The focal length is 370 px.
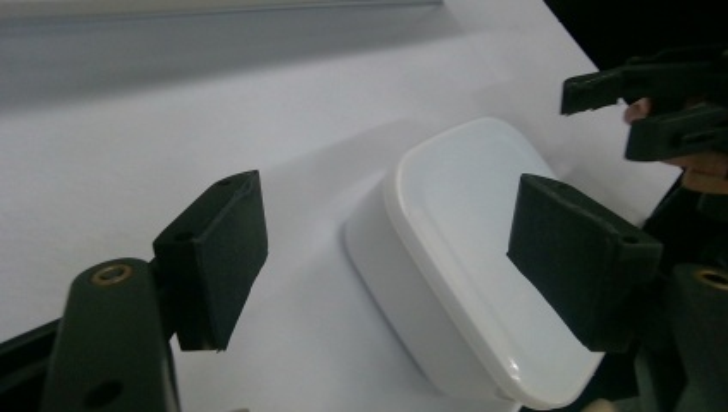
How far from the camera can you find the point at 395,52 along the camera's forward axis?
30.3 centimetres

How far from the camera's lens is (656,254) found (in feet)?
0.238

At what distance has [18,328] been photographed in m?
0.128

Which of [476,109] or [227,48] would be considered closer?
[227,48]

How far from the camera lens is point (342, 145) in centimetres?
23.4

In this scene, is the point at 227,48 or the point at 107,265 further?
the point at 227,48

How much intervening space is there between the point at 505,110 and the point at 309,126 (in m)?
0.208

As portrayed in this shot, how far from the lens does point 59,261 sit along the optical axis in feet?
0.463

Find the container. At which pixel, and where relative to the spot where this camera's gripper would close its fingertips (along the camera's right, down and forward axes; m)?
(479, 258), offset (0.044, 0.026, 0.048)

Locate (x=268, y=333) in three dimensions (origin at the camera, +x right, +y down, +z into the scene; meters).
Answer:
(-0.043, 0.057, 0.166)

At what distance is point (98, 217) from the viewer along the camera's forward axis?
0.154 meters

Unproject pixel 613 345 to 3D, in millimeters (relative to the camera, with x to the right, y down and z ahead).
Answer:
(54, 30, 80)

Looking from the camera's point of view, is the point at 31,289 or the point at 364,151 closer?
the point at 31,289

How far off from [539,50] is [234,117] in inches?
15.49

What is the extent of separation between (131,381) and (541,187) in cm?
9.4

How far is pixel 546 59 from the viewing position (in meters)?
0.442

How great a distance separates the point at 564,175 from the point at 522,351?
25.6 centimetres

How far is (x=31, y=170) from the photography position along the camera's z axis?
0.490ft
